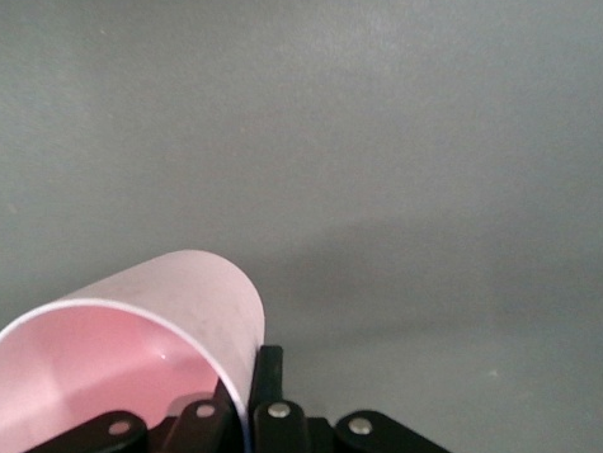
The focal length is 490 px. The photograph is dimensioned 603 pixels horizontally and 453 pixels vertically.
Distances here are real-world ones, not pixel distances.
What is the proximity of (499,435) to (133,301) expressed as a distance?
0.28 meters

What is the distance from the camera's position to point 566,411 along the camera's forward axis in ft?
1.04

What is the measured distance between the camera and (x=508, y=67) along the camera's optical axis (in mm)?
282

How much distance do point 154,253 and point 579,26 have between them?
278 mm

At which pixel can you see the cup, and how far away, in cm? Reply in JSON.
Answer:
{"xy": [122, 340], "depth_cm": 19.0}

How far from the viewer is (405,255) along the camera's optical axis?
0.977 ft

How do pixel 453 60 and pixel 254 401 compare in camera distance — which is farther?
pixel 453 60

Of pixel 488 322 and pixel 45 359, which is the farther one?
pixel 488 322

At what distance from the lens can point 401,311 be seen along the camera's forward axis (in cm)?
30.4

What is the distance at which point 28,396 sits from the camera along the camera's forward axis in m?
0.15

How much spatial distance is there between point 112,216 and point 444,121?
203 mm

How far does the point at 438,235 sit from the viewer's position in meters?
0.30

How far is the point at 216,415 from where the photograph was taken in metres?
0.12

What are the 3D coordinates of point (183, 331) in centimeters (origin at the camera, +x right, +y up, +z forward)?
(-2.9, -2.6, 12.0)

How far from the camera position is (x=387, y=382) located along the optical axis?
0.31 m

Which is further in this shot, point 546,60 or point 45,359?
point 546,60

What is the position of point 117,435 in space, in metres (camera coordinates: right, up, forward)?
(-0.041, -0.046, 0.107)

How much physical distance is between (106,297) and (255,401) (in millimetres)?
47
